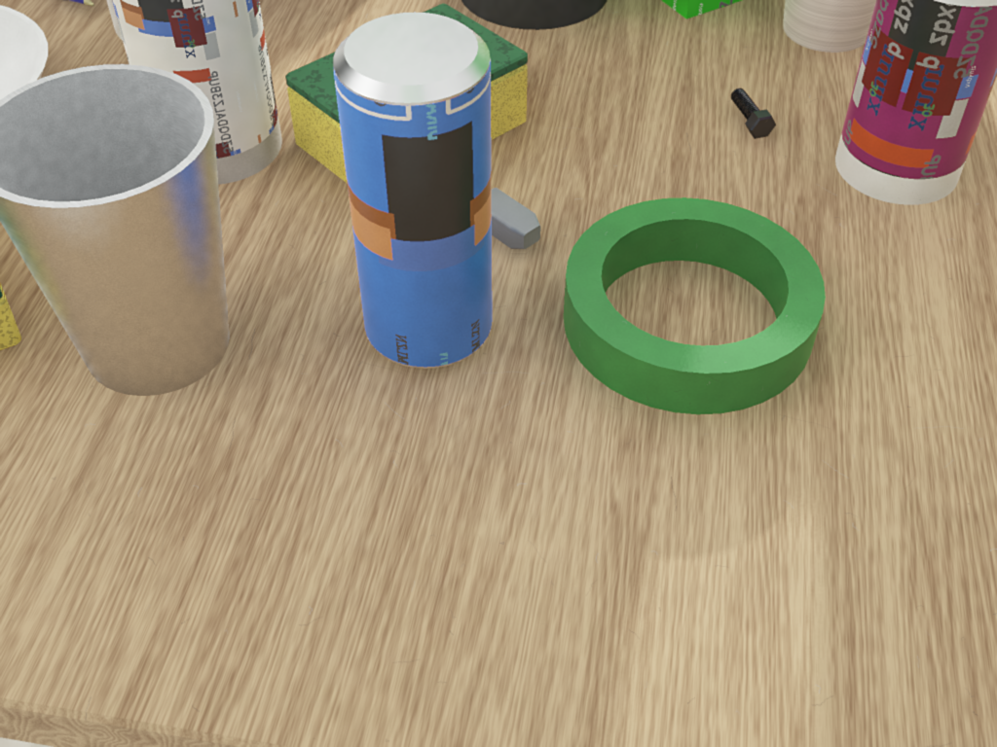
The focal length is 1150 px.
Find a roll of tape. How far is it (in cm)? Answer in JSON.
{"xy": [682, 366], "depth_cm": 43.8}
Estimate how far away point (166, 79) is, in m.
0.426
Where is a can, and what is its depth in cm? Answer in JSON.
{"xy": [419, 184], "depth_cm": 39.7}
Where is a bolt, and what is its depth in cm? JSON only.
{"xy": [753, 115], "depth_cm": 57.1}
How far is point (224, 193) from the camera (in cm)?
54.8
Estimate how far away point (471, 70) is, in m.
0.380
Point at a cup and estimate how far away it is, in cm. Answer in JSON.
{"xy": [132, 243], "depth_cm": 39.3}
